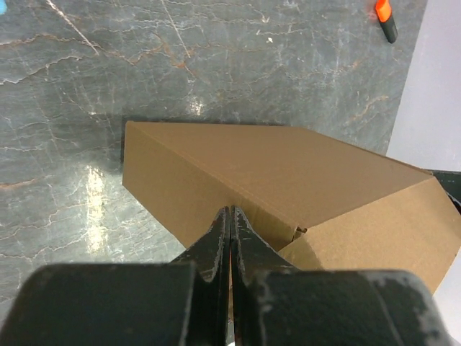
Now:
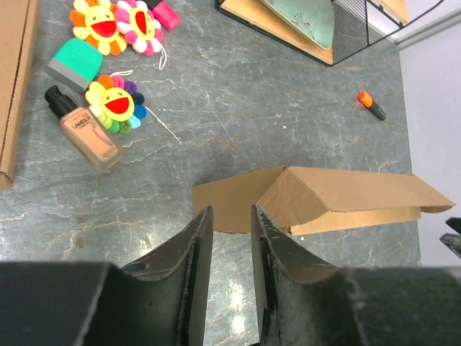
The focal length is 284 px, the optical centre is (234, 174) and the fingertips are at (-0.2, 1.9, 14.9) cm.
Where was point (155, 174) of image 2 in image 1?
[49, 106]
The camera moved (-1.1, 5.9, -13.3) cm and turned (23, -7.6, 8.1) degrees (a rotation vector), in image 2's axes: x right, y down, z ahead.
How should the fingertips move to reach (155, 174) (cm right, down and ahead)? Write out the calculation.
In image 1: (49, 106)
Lens distortion: small
With the camera's turn undone = (49, 106) rotated by (-23, 7.6, -8.1) degrees = (99, 245)
Parallax in y = 245 - 174 = 71 px
Pixels from centre = 245 - 174 = 71 px
Depth = (focal length * move down - pixels from centre * move ahead) / parallax = (284 * 5.9 - 71 * (-13.3)) / 71 = (1675.6 - (-944.3)) / 71 = 2619.9 / 71 = 36.9 cm
Right of the camera = (x - centre x) * depth / focal length = (155 - 234) * 36.9 / 284 = -10.3 cm
Down from the camera = (y - centre y) * depth / focal length = (174 - 174) * 36.9 / 284 = 0.0 cm
Offset = (right, down, depth) - fingertips = (-10.3, 0.0, 36.9) - (-0.2, 1.9, 14.9) = (-10.1, -1.9, 22.0) cm
Between the fingers? no
